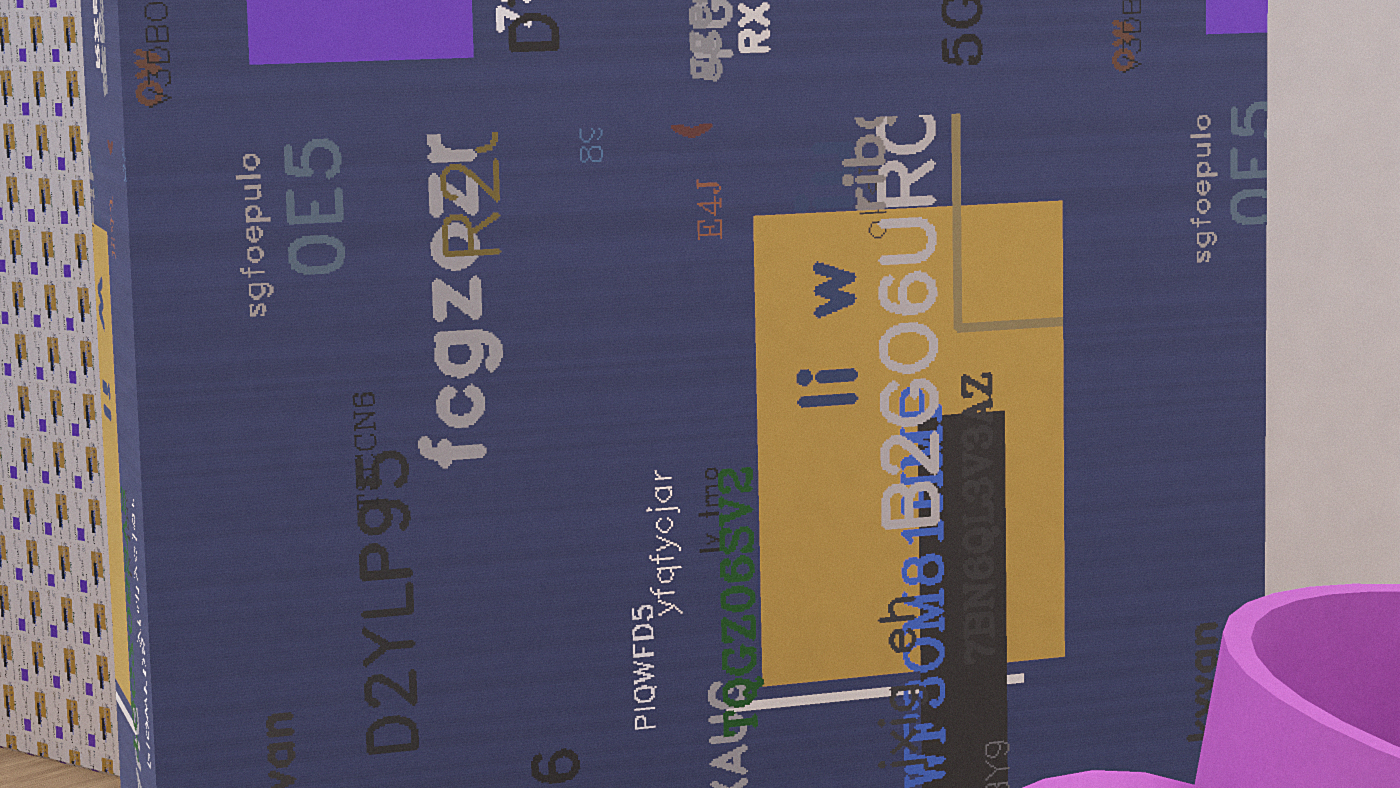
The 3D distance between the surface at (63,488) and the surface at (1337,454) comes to 5 ft.
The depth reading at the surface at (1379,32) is 12 ft.
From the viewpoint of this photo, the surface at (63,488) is 11 ft away.
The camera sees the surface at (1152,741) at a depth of 2 ft.
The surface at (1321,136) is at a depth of 12 ft.
